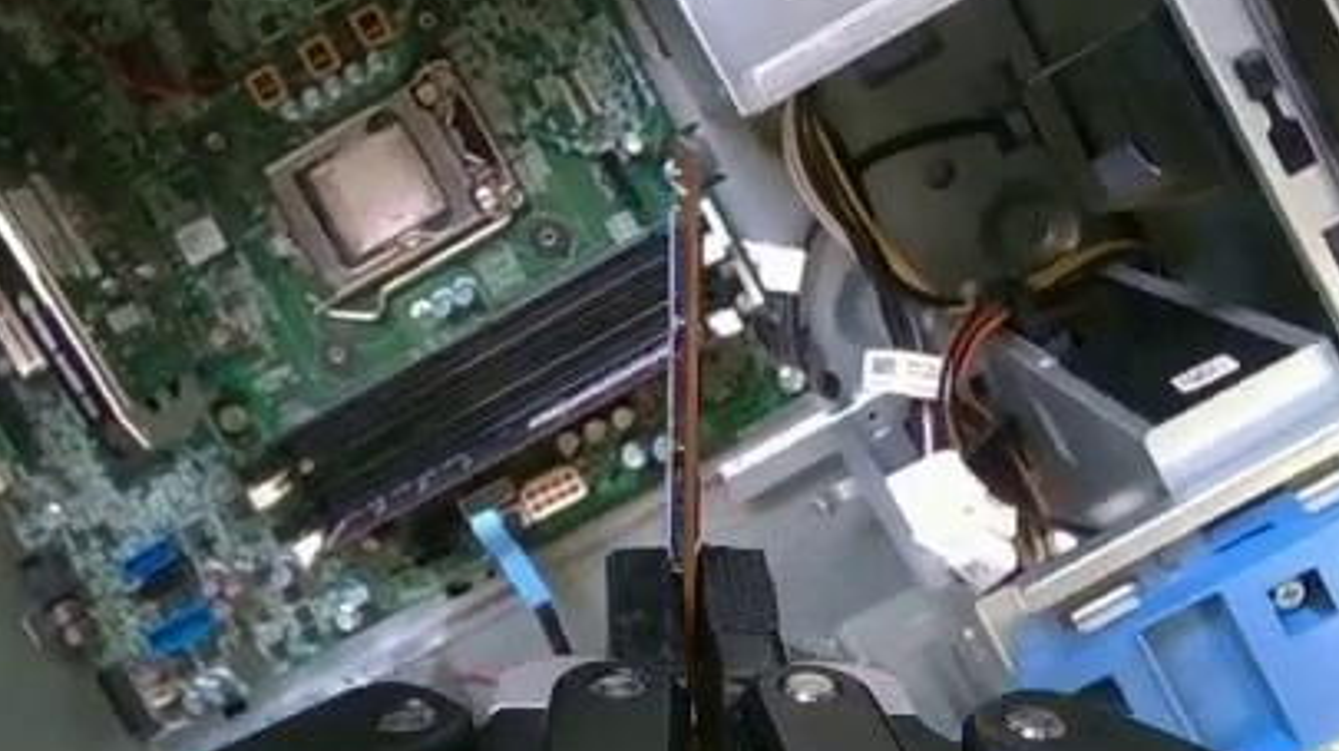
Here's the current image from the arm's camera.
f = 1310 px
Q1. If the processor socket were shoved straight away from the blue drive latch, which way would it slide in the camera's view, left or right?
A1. left

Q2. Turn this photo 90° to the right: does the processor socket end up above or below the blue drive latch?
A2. above

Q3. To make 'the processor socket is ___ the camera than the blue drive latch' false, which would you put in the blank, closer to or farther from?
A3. closer to

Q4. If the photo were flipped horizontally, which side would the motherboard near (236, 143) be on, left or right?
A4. right

